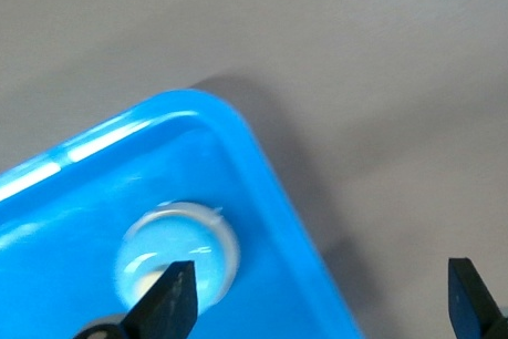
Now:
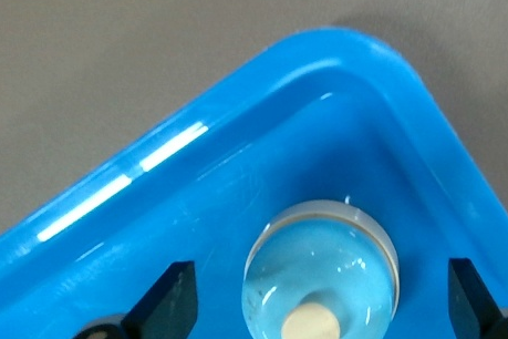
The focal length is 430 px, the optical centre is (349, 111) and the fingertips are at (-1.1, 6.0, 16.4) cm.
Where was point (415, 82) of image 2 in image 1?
[249, 135]
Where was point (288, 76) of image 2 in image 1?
[170, 115]
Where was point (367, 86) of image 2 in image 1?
[221, 132]
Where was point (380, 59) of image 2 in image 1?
[227, 116]
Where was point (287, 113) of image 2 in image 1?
[172, 138]
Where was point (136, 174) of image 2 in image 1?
[65, 163]
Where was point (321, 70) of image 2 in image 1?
[191, 116]
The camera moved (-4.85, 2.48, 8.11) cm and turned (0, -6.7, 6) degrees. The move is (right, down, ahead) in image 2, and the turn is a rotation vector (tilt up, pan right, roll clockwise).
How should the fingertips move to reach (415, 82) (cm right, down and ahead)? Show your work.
Match in image 1: (249, 135)
Lens distortion: small
Without the rotation = (249, 135) rotated by (0, 6.7, -6) degrees = (304, 142)
Shift in x = 304 - 415 = -111 px
Pixels from centre = 304 - 349 = -45 px
Depth = (focal length · move right - pixels from centre · move ahead) / shift = (430 · (-4.85) - (-45) · 8.11) / (-111) = (-2085.5 - (-364.95)) / (-111) = -1720.55 / (-111) = 15.5 cm
Right of the camera = (x - centre x) · depth / focal length = (415 - 349) · 15.5 / 430 = 2.4 cm
Down from the camera = (y - centre y) · depth / focal length = (82 - 111) · 15.5 / 430 = -1.0 cm
From the fingertips = (right, down, depth) - fingertips = (2.4, -1.0, 15.5) - (-1.1, 6.0, 16.4) = (3.5, -7.0, -0.9) cm
Would closing now pinch that exact spot? no
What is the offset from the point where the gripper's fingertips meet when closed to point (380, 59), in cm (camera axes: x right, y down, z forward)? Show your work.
Match in image 1: (227, 116)
Lens distortion: small
Without the rotation = (227, 116) rotated by (0, 6.7, -6) degrees = (281, 126)
Shift in x = 281 - 380 = -99 px
Pixels from centre = 281 - 349 = -68 px
Depth = (focal length · move right - pixels from centre · move ahead) / shift = (430 · (-4.85) - (-68) · 8.11) / (-99) = (-2085.5 - (-551.48)) / (-99) = -1534.02 / (-99) = 15.5 cm
Right of the camera = (x - centre x) · depth / focal length = (380 - 349) · 15.5 / 430 = 1.1 cm
Down from the camera = (y - centre y) · depth / focal length = (59 - 111) · 15.5 / 430 = -1.9 cm
From the fingertips = (right, down, depth) - fingertips = (1.1, -1.9, 15.5) - (-1.1, 6.0, 16.4) = (2.2, -7.9, -0.9) cm
Would closing now pinch that exact spot? no
